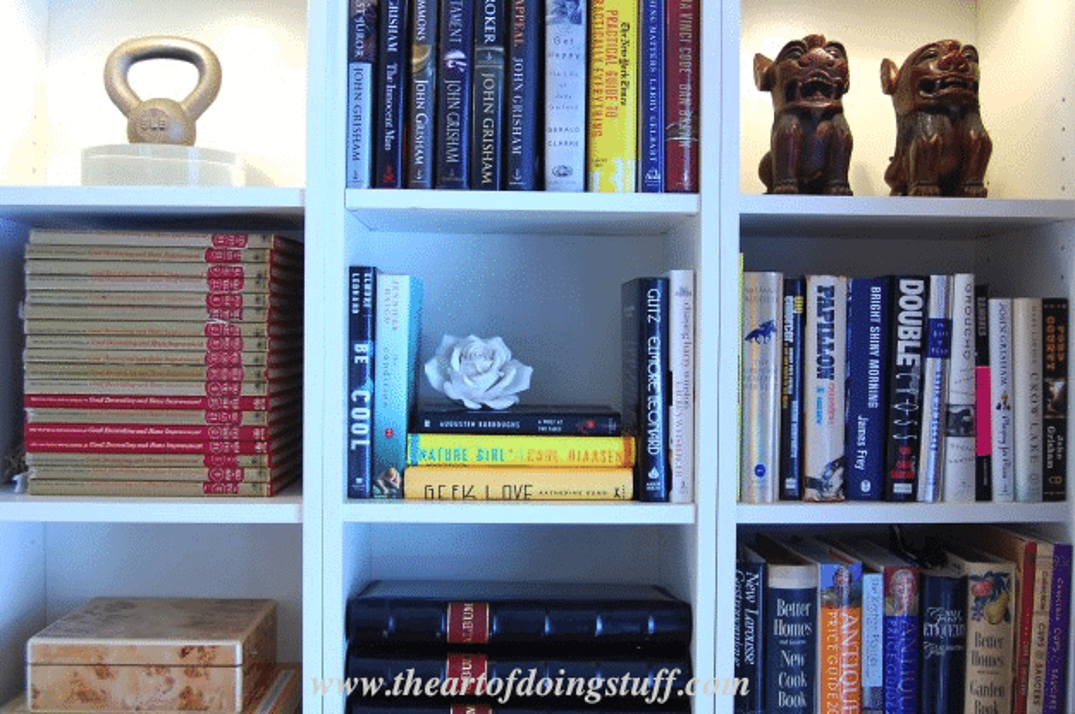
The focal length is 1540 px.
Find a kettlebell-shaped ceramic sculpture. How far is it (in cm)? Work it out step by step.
Position in the image: (162, 109)
Opposite edges: (160, 143), (164, 36)
Span in the image = √((164 − 160)² + (143 − 36)²) = 107 px
Actual span ≈ 11.5 cm
Distance from the camera = focal length × actual span ÷ span in the image = 1540 × 11.5 ÷ 107 = 165.5 cm
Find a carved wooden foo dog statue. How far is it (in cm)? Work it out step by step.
Position in the image: (807, 117)
Opposite edges: (805, 36), (810, 193)
Span in the image = √((810 − 805)² + (193 − 36)²) = 157 px
Actual span ≈ 16.9 cm
Distance from the camera = focal length × actual span ÷ span in the image = 1540 × 16.9 ÷ 157 = 165.8 cm
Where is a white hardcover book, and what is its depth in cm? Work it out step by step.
Position in the image: (681, 384)
Opposite edges: (681, 270), (683, 503)
Span in the image = √((683 − 681)² + (503 − 270)²) = 233 px
Actual span ≈ 23.9 cm
Distance from the camera = focal length × actual span ÷ span in the image = 1540 × 23.9 ÷ 233 = 158.0 cm
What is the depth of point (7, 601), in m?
1.719
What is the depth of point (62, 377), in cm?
159.4
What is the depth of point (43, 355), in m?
1.593
